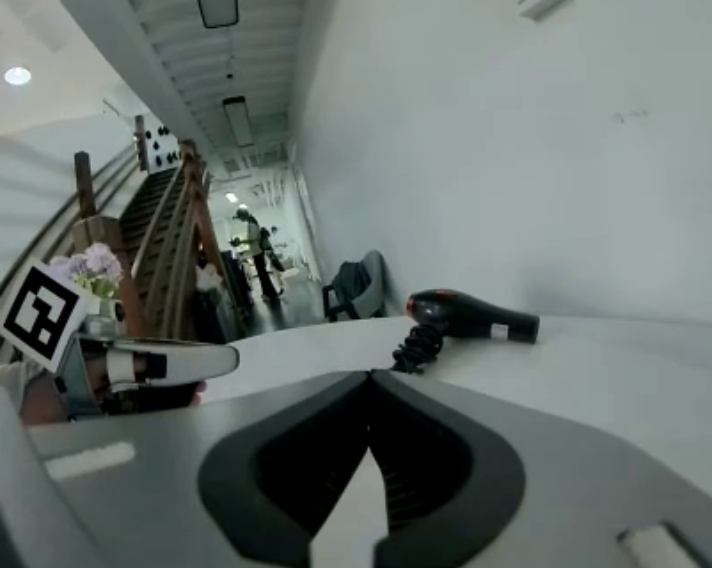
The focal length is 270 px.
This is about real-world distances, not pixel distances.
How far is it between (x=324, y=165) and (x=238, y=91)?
4.565 ft

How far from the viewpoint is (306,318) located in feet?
10.559

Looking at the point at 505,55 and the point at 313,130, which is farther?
the point at 313,130

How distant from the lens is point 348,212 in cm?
177.6

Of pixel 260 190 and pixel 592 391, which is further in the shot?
pixel 260 190

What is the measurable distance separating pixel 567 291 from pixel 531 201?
20.4 cm

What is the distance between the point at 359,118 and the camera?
111.6cm

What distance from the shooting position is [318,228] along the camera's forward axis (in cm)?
307.9

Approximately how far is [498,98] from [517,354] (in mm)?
510

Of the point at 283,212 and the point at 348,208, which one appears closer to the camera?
the point at 348,208

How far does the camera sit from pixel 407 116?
0.773 meters

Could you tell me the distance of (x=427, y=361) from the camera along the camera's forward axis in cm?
41.7

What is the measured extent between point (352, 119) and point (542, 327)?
1260mm

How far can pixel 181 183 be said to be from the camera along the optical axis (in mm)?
2538

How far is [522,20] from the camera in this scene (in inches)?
11.67

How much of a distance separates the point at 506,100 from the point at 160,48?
92.20 inches

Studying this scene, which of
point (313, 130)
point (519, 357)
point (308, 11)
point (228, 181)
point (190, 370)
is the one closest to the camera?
point (190, 370)

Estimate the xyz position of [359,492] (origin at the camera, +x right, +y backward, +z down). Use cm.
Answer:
(0.1, -24.7, 21.6)

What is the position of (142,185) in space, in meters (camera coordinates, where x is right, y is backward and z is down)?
(-3.648, -3.713, -1.545)

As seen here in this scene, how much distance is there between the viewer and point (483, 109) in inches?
19.23

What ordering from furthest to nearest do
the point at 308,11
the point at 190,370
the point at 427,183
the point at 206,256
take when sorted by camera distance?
1. the point at 206,256
2. the point at 308,11
3. the point at 427,183
4. the point at 190,370

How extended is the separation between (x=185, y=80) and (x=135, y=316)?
2161 millimetres

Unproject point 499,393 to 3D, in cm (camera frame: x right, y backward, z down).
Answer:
(18.6, -32.1, 14.9)
